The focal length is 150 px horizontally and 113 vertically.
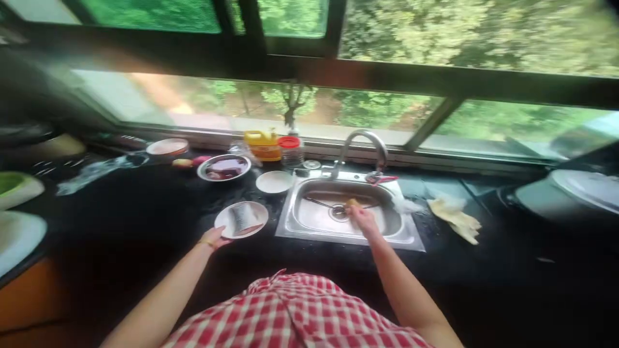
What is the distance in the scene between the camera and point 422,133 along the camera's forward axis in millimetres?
641

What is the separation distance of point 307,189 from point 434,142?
0.688 metres

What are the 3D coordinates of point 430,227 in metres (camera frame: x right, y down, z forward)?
(0.482, 0.294, 0.607)

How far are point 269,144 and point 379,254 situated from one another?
600 millimetres

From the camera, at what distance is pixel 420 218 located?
61.2 centimetres

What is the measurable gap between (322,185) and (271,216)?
0.314 m

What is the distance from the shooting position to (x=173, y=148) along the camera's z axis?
2.357 ft

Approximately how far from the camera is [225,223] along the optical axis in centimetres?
50.8

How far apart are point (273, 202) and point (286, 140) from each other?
348 mm

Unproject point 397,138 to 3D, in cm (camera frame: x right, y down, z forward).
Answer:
(45.2, -23.4, 78.7)

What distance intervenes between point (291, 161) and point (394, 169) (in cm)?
56.6

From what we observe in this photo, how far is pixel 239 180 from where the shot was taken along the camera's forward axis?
714mm

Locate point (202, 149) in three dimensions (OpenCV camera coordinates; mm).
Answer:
(-593, -165, 846)

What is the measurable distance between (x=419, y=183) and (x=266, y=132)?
2.571 ft

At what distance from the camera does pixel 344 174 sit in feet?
2.430

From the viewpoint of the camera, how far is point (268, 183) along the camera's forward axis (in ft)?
2.160

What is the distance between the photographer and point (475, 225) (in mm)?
588

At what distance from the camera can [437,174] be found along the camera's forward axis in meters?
0.813
